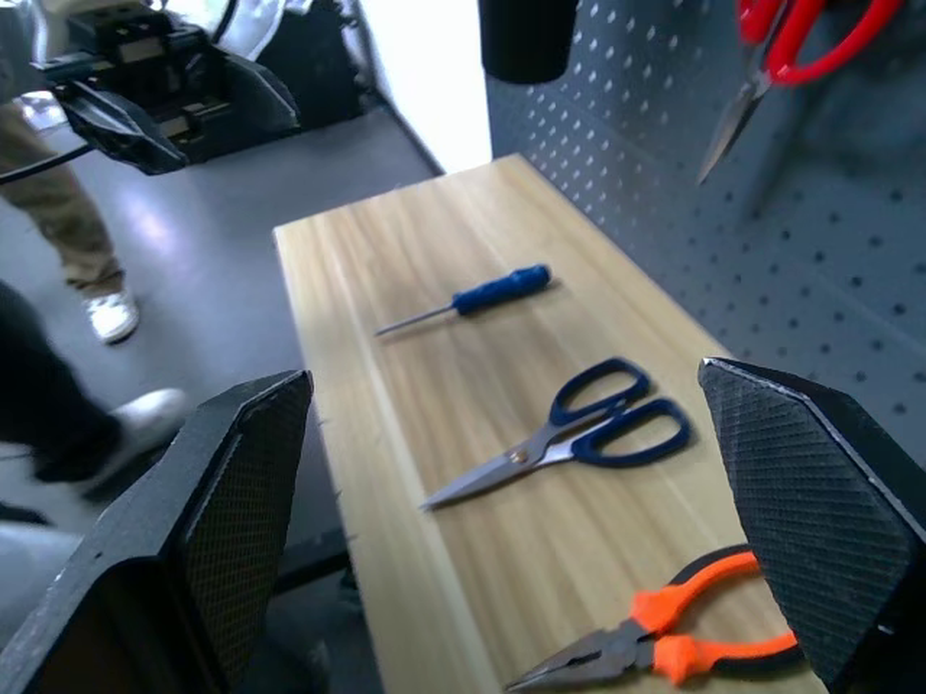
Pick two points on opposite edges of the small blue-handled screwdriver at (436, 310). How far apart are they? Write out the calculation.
True size ≈ 15.4 cm
Opposite edges: (376, 331), (549, 273)
Size in the image = √((549 − 376)² + (331 − 273)²) = 182 px
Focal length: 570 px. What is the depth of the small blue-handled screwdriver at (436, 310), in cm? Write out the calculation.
Distance = focal length × true size ÷ size in the image = 570 × 15.4 ÷ 182 = 48.2 cm
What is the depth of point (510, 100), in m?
0.659
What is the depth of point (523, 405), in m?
0.402
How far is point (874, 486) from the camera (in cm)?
6.2
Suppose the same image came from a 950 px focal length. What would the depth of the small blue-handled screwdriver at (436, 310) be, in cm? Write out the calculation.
Distance = focal length × true size ÷ size in the image = 950 × 15.4 ÷ 182 = 80.4 cm
